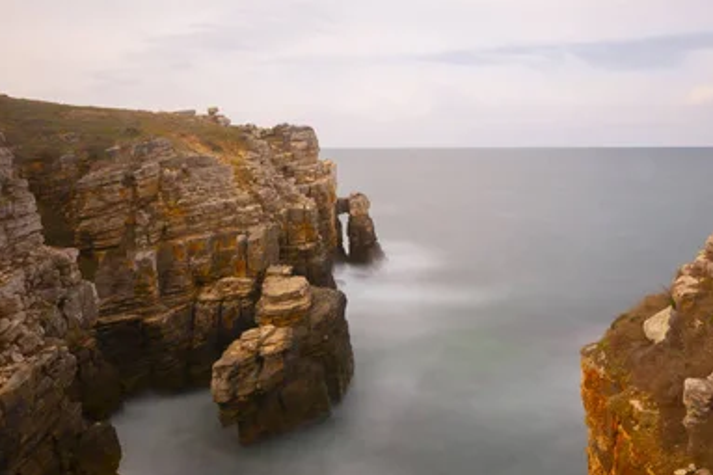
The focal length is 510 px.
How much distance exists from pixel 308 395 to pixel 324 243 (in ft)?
66.5

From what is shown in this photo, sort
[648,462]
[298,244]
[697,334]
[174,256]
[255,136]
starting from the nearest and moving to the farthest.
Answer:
[648,462] → [697,334] → [174,256] → [298,244] → [255,136]

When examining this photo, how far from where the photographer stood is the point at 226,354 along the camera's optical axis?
28.1 m

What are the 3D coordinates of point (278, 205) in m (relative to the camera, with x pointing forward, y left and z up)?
(40.36, 5.75, 2.55)

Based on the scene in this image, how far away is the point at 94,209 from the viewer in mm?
33876

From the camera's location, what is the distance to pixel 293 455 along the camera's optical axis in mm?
28045

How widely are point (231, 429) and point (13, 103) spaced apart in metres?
33.1

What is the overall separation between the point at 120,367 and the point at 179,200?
35.1ft

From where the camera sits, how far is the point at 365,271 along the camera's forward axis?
60905 mm

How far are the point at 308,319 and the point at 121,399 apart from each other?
36.1 ft

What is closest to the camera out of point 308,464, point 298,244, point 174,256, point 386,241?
point 308,464

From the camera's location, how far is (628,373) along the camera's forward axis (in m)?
16.3

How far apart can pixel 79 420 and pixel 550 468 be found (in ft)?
72.9

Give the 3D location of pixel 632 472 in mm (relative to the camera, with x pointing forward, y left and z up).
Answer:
(13522, -7521, -6361)

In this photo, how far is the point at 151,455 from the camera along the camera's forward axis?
92.7 ft

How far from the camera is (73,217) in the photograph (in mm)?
33894

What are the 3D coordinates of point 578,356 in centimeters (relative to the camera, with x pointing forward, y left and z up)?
(3792, -1701, -906)

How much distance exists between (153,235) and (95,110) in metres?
23.4

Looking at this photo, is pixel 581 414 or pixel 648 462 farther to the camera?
pixel 581 414

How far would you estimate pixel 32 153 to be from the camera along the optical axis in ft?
115

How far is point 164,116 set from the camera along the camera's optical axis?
53755 millimetres

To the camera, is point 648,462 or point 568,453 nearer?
point 648,462
